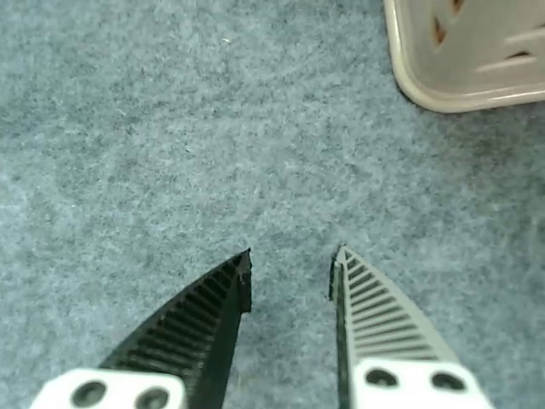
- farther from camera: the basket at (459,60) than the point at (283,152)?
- No.
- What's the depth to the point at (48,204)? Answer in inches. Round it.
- 6 inches.
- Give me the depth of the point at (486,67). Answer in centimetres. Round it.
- 10 centimetres.
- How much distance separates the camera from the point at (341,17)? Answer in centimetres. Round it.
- 13 centimetres.
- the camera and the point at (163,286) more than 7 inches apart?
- No.
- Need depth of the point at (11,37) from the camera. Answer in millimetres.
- 144 millimetres.
